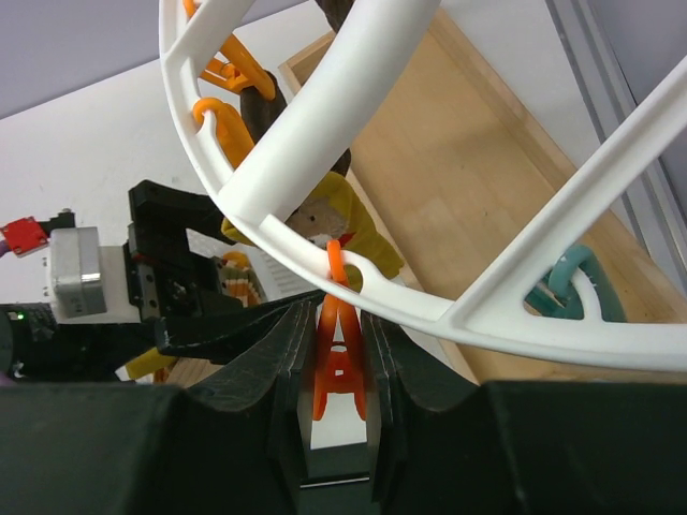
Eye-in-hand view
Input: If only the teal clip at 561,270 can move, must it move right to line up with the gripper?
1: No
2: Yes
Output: 1
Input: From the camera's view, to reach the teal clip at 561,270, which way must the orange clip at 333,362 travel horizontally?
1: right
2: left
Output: 1
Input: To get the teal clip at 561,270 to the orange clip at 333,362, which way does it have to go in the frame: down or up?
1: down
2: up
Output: 1
